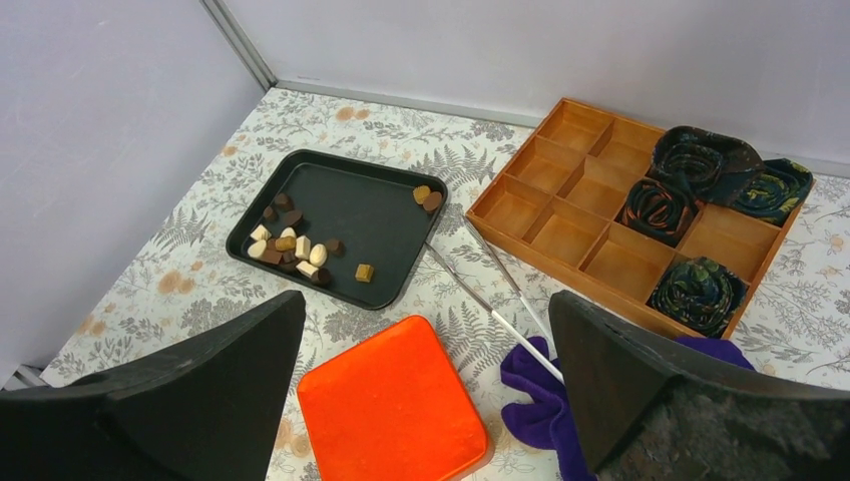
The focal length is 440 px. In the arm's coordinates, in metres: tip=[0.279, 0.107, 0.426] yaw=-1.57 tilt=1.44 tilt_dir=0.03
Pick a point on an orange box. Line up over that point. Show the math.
Orange box: at (391, 415)
Spot straight below the gripper: (517, 449)
Gap right in the picture ≈ -0.132 m
Gap up in the picture ≈ 0.032 m
Picture right, in the arm's axes = (cos(yaw), sin(yaw)) = (cos(-1.57), sin(-1.57)) = (0.001, -1.000)
Picture up, in the arm's axes = (-sin(yaw), cos(yaw)) = (1.000, 0.001)
Move = gap right · picture right + gap up · picture up = -0.132 · (0.001, -1.000) + 0.032 · (1.000, 0.001) = (0.032, 0.132) m
New position = tip + move = (0.279, 0.107) + (0.032, 0.132) = (0.311, 0.239) m
Length of the move = √(0.032² + 0.132²) = 0.136 m
Already lined up (within 0.02 m)? 0.136 ≥ 0.02, so no
